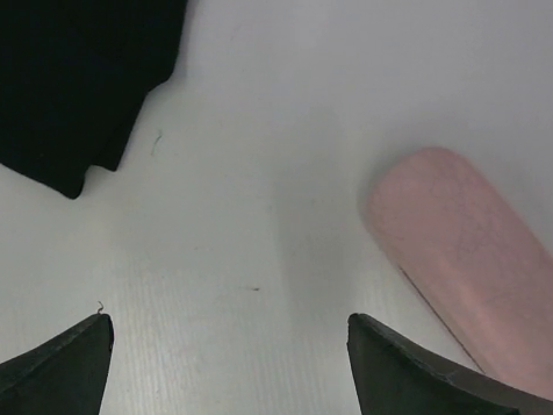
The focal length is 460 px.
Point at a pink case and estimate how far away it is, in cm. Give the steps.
Pixel: (483, 272)
Edges: (448, 326), (543, 248)
Size in pixels = sqrt((543 - 448)**2 + (326 - 248)**2) = 123 px
Physical size ~ 5.9 cm
Depth = focal length * physical size / size in pixels = 460 * 5.9 / 123 = 22.1 cm
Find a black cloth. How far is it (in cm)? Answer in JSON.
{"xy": [37, 78], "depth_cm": 27.6}
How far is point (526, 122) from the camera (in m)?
0.250
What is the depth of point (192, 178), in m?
0.281
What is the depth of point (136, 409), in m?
0.291
